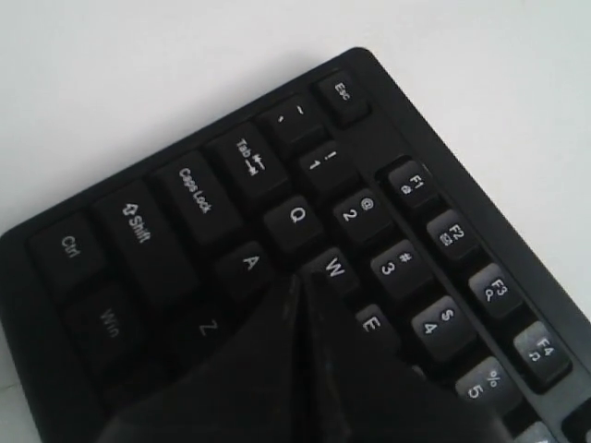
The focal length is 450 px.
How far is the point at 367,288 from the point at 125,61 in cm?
12.1

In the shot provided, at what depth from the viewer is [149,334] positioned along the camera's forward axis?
4.84 inches

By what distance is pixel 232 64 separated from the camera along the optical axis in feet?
0.57

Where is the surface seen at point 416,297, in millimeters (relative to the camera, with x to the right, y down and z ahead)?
(35, 27, 129)

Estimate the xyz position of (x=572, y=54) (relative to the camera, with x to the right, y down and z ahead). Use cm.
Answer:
(11.4, -6.1, 18.9)

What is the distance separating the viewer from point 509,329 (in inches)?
4.99

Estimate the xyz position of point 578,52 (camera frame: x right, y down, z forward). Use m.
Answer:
(0.117, -0.062, 0.190)

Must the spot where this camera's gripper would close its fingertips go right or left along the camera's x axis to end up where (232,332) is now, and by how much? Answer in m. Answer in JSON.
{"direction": "left", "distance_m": 0.019}

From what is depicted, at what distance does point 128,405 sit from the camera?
117 millimetres

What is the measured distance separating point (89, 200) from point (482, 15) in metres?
0.17

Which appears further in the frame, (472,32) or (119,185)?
(472,32)

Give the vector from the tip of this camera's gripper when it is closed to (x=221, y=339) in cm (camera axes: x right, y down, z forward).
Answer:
(-2.1, 0.3, 0.3)

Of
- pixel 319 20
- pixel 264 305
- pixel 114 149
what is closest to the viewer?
pixel 264 305

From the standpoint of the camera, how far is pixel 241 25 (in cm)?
18.0

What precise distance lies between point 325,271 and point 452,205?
1.77 inches

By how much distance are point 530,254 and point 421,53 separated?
90mm

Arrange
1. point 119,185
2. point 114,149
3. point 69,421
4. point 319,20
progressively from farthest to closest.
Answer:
point 319,20
point 114,149
point 119,185
point 69,421

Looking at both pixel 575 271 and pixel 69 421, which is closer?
pixel 69 421

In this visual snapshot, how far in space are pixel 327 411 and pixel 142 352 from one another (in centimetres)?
7.9

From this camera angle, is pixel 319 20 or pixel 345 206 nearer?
pixel 345 206

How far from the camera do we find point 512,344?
0.411 feet

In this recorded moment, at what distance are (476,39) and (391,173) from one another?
8.7 centimetres

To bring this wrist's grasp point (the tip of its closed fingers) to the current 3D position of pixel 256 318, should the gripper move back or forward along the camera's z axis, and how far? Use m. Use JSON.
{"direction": "back", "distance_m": 0.030}

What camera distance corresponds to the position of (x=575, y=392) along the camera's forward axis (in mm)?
125

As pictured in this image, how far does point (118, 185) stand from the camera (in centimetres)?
13.8

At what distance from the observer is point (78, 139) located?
0.16 metres

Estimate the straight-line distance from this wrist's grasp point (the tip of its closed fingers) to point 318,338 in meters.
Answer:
0.04
